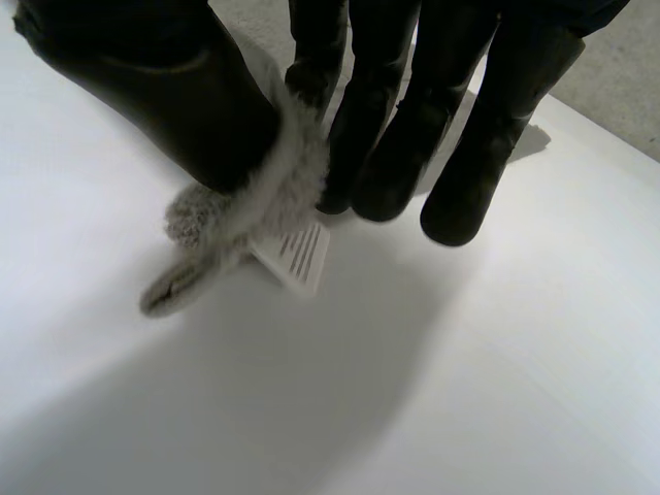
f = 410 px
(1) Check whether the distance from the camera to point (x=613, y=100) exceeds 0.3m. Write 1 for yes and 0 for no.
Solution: 1
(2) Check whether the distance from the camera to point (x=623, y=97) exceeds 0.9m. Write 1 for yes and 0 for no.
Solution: 0
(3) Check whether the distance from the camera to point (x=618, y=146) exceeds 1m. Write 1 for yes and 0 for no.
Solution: 0
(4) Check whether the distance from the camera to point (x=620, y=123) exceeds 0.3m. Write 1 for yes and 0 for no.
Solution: 1
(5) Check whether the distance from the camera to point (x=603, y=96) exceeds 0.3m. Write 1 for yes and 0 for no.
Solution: 1
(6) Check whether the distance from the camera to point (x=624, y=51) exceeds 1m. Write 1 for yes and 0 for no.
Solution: 0
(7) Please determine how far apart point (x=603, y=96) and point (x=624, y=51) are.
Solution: 0.056m
